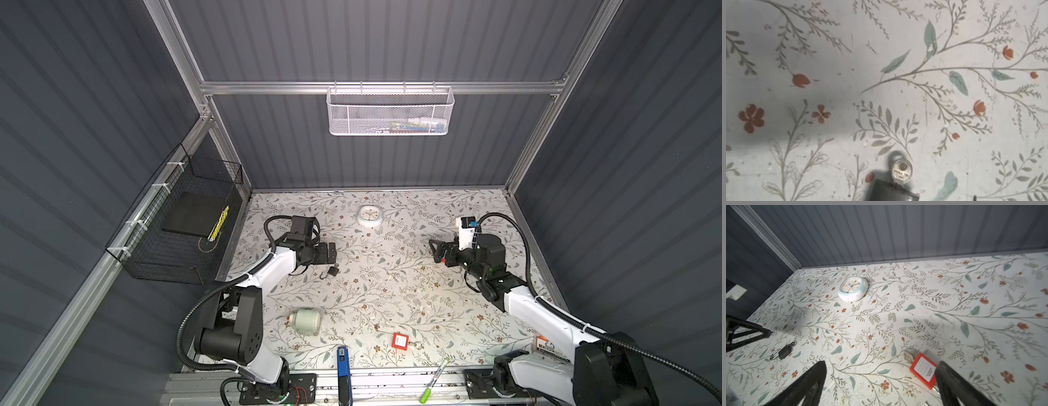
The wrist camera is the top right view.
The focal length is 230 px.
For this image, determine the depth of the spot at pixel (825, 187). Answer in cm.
Somewhere near 16.0 centimetres.

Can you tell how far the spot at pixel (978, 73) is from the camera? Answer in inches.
I'd estimate 7.9 inches.

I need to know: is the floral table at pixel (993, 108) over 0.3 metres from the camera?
no

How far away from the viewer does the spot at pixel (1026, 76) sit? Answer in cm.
The camera is 21.5 centimetres from the spot at pixel (1026, 76).

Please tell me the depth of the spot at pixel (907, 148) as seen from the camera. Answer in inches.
7.1 inches or so.

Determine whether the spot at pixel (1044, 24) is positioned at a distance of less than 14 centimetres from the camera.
no

